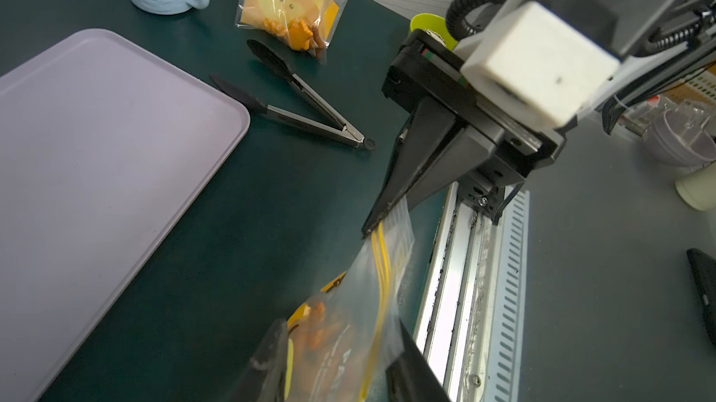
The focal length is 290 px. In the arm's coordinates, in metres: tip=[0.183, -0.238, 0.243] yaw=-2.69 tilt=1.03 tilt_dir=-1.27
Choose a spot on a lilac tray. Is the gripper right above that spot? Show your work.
Lilac tray: at (80, 152)
Going straight down, the gripper lands at: (284, 349)
Offset right in the picture ≈ -0.249 m
Offset up in the picture ≈ 0.184 m
Picture right, in the arm's axes = (cos(yaw), sin(yaw)) = (cos(-2.69), sin(-2.69)) = (-0.900, -0.436)
Picture up, in the arm's axes = (-sin(yaw), cos(yaw)) = (0.436, -0.900)
Move = offset right · picture right + offset up · picture up = -0.249 · (-0.900, -0.436) + 0.184 · (0.436, -0.900) = (0.304, -0.057) m
Goal = tip + move = (0.183, -0.238) + (0.304, -0.057) = (0.487, -0.295) m
Length of the move = √(0.304² + (-0.057)²) = 0.309 m
Lined up (within 0.02 m)? 0.309 ≥ 0.02, so no
